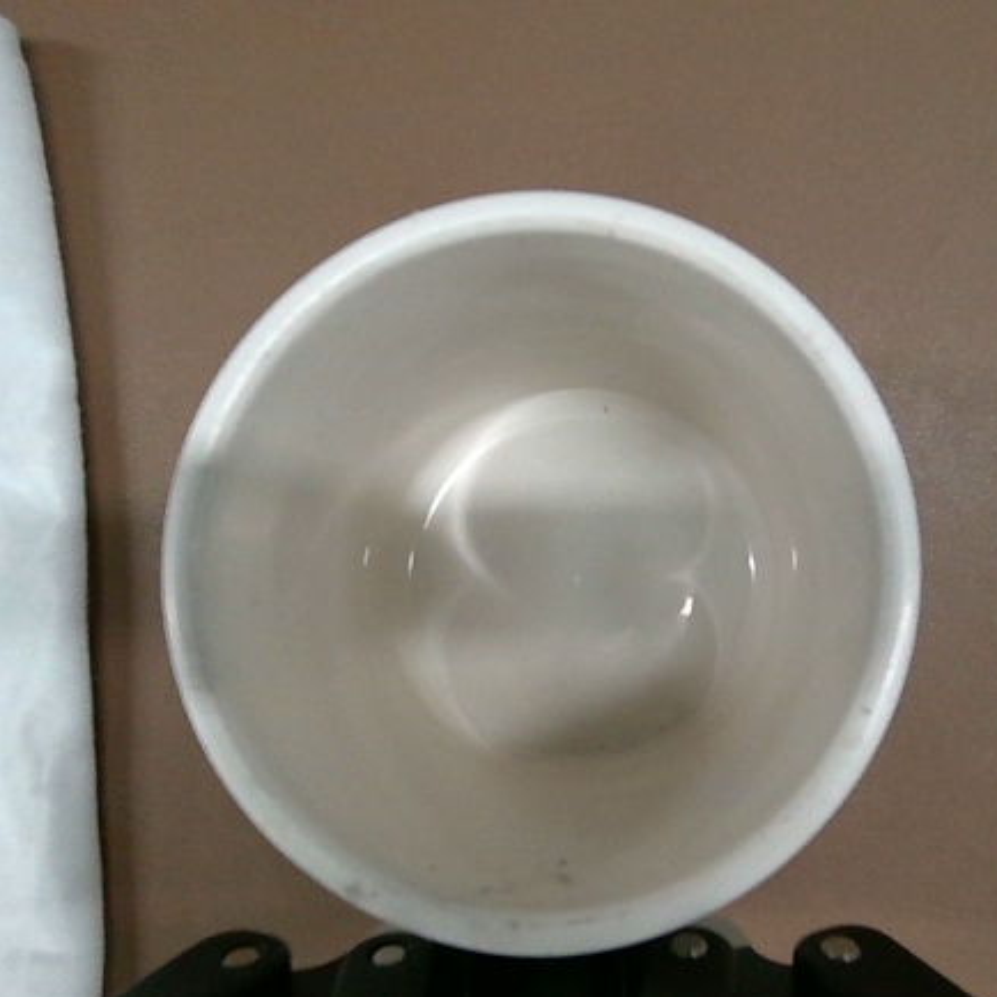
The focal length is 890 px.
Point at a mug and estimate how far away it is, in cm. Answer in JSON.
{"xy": [543, 577], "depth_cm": 19.3}
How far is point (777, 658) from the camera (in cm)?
17.6
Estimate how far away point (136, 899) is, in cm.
22.3
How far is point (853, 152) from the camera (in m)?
0.207
